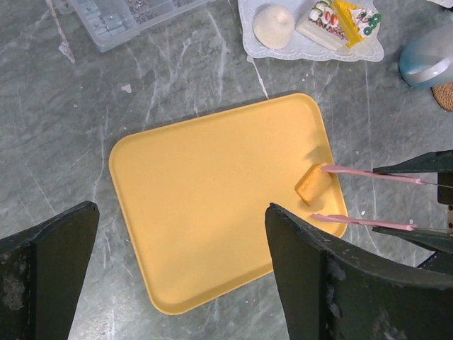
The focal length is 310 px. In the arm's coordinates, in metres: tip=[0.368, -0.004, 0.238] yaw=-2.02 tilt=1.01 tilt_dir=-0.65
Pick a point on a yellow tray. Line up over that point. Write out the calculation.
Yellow tray: at (202, 170)
Spot straight below the gripper: (130, 202)
Error right in the image ~ 0.090 m
Error up in the image ~ 0.041 m
Image right, in the arm's axes = (cos(yaw), sin(yaw)) = (cos(-2.02), sin(-2.02)) = (-0.434, -0.901)
Image up, in the arm's axes = (-sin(yaw), cos(yaw)) = (0.901, -0.434)
Move = error right * image right + error up * image up = 0.090 * (-0.434, -0.901) + 0.041 * (0.901, -0.434) = (-0.002, -0.099) m
New position = tip + move = (0.368, -0.004) + (-0.002, -0.099) = (0.366, -0.103) m
Length of the move = sqrt((-0.002)**2 + (-0.099)**2) = 0.099 m
Lined up to begin with (within 0.02 m)? 0.099 >= 0.02, so no
